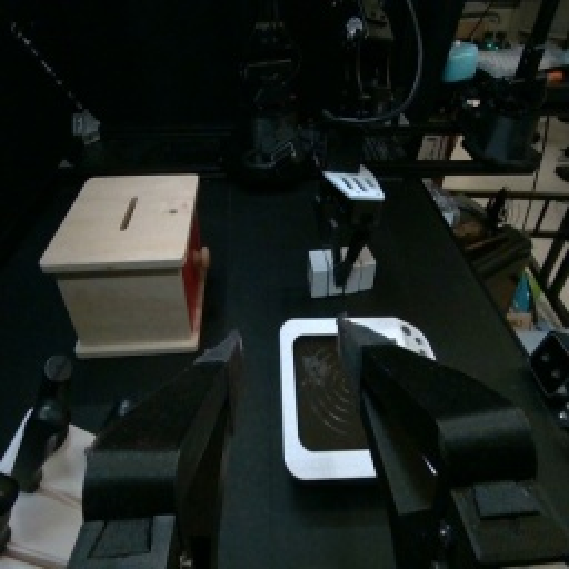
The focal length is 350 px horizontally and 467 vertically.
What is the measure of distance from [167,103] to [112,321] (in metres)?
0.569

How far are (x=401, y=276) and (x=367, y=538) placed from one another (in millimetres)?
312

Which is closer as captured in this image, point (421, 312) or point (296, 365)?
point (296, 365)

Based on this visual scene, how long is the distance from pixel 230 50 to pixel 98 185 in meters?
0.473

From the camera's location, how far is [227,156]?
0.722m

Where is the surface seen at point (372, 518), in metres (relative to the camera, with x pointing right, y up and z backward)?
(0.081, -0.162, -0.322)

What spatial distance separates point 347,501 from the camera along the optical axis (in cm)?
33.0

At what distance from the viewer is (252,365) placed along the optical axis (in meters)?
0.427

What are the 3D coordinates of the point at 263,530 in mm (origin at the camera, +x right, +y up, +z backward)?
(-20, -165, -314)

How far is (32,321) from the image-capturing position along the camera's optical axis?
468 millimetres

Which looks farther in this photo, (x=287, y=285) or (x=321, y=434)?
(x=287, y=285)

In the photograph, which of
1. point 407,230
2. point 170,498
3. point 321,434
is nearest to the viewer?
point 170,498

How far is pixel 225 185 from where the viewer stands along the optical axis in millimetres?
699

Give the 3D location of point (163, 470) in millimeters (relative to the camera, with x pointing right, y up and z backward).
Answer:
(-25, -28, -70)

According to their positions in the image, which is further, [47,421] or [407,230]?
[407,230]

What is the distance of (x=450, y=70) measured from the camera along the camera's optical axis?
38.90 inches

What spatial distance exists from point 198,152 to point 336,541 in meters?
0.665

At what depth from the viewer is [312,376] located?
1.232 ft

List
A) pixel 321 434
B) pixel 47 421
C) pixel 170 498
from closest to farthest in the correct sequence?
pixel 170 498 < pixel 47 421 < pixel 321 434

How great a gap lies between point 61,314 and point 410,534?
0.512m

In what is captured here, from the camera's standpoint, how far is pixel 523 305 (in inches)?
60.65

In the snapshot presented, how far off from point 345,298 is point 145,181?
0.304 metres

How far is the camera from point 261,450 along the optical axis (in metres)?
0.361
